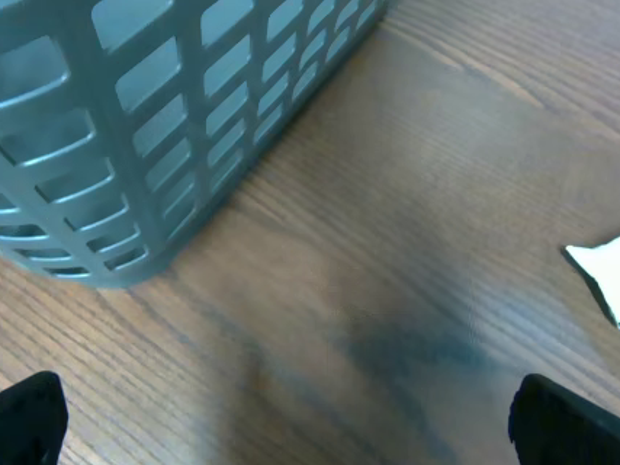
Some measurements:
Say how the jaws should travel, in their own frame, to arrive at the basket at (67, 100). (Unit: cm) 5.2 left / 5.1 up / 4.6 forward
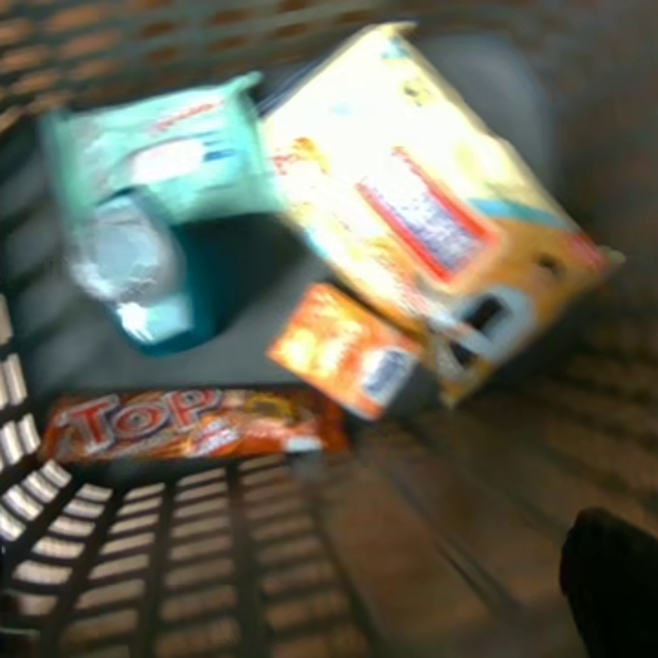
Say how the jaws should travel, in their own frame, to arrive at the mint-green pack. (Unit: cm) 6.2 left / 1.7 up / 28.1 forward
